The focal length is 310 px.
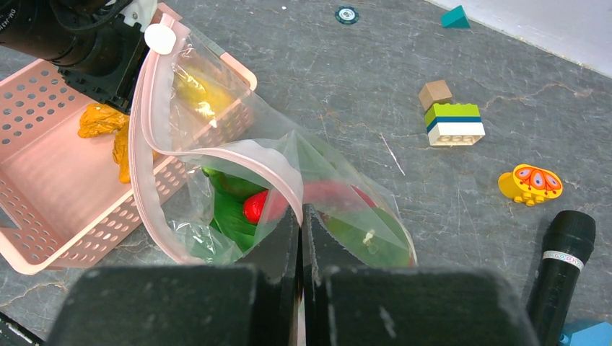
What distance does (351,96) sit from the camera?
462mm

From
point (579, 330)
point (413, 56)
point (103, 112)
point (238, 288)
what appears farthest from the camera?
point (413, 56)

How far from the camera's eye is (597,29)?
0.487 meters

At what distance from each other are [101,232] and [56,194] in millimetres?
120

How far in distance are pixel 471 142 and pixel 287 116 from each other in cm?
26.4

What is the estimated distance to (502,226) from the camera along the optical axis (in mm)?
401

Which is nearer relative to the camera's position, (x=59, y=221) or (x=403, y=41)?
(x=59, y=221)

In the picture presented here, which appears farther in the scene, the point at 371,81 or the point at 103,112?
the point at 371,81

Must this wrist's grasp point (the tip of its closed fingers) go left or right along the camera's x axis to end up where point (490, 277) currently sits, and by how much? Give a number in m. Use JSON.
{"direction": "right", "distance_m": 0.022}

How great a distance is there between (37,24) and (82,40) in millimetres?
36

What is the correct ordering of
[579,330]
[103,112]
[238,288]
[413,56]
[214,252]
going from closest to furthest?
[238,288]
[214,252]
[579,330]
[103,112]
[413,56]

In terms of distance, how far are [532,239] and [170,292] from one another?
483 mm

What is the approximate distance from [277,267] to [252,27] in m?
0.503

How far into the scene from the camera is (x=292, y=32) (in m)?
0.501

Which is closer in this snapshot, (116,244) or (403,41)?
(116,244)

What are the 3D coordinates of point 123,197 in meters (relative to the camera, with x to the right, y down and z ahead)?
(-0.175, 0.023, 0.300)

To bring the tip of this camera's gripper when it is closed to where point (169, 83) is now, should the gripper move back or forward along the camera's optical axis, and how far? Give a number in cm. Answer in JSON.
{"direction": "forward", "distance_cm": 3.1}

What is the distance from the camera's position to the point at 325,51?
49.1 cm

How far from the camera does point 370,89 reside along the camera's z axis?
0.469m

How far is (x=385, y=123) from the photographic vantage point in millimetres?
448

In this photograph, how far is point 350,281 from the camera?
0.033 m

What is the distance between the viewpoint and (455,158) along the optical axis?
0.434m

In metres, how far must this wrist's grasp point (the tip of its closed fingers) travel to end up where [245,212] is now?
0.094

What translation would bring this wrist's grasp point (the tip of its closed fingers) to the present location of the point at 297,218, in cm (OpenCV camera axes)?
(-0.1, 0.1, -2.8)

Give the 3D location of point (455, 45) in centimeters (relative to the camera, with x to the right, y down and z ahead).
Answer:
(24.9, -21.3, 51.3)

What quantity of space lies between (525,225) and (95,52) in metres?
0.522

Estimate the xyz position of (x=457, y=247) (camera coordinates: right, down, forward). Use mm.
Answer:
(192, 92, 388)
